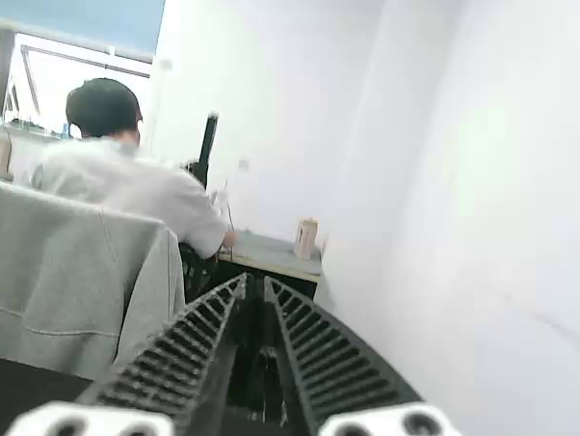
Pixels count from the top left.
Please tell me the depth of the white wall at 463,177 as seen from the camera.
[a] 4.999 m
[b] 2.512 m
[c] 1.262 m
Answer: c
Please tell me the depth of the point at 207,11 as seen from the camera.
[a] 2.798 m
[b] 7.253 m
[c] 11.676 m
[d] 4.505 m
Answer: a
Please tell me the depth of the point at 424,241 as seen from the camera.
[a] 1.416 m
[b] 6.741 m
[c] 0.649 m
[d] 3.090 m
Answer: a
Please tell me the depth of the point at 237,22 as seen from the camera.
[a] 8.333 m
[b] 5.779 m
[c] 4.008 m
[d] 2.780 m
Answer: d
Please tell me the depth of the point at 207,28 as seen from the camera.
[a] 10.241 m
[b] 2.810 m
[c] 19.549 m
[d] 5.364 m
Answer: b
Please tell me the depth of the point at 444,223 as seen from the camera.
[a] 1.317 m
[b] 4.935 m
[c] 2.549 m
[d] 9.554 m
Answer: a
